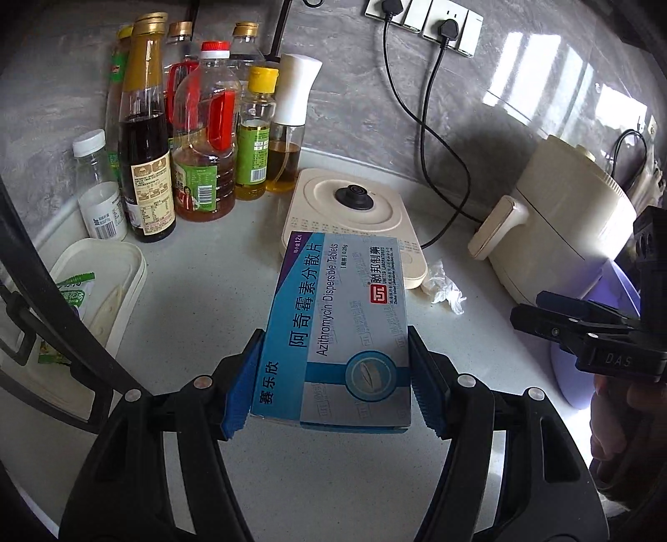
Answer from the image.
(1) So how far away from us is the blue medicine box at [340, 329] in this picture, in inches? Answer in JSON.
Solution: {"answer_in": 4.3}
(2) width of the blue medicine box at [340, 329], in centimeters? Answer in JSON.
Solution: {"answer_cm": 6.3}
